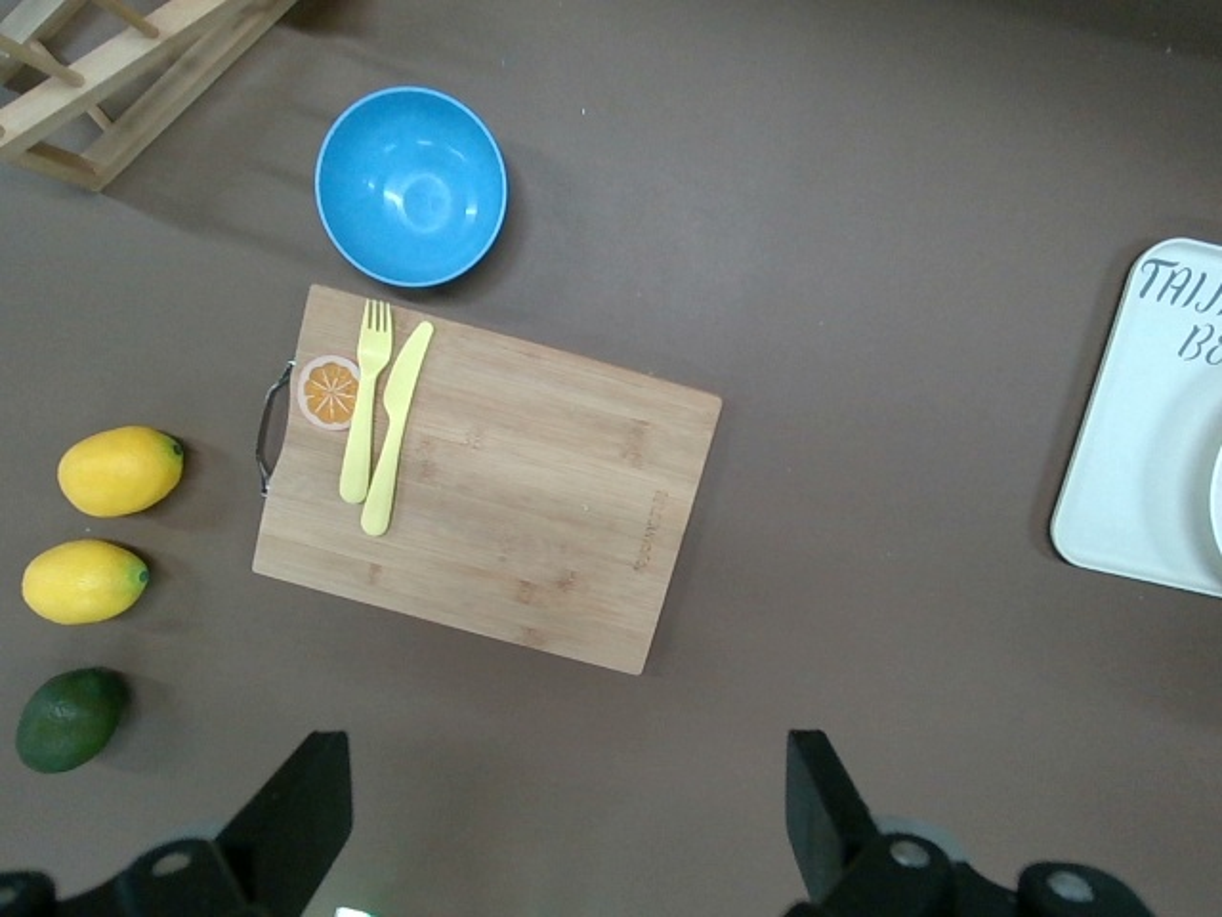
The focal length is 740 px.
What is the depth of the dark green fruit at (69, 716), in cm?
58.0
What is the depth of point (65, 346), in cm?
58.5
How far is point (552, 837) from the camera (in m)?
0.644
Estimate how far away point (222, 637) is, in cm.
61.9
